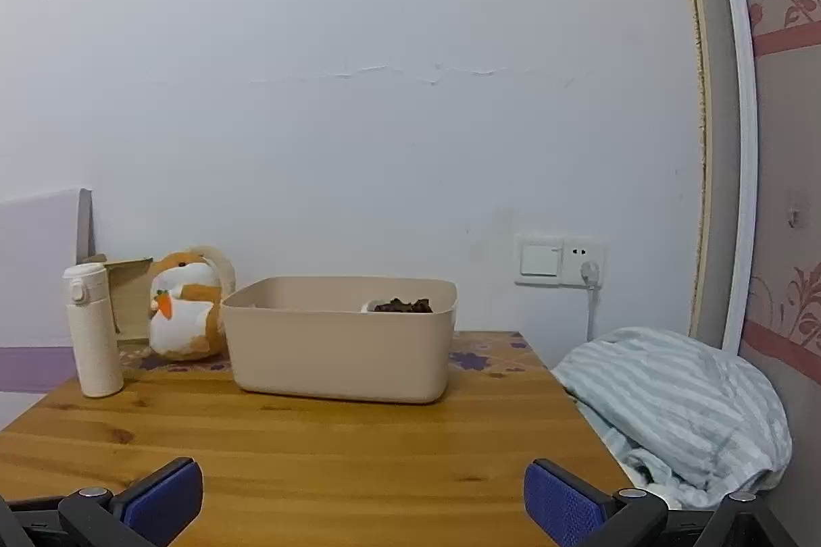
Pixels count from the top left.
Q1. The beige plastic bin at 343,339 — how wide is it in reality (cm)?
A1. 28.1 centimetres

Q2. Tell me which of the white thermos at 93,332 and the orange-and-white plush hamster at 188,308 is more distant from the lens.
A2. the orange-and-white plush hamster

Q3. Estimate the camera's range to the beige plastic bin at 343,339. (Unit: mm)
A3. 588 millimetres

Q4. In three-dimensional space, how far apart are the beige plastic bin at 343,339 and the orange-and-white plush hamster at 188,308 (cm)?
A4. 28.3 centimetres

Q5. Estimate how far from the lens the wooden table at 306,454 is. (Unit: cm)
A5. 51.5 centimetres

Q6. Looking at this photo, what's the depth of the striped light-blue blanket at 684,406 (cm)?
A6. 53.8 centimetres

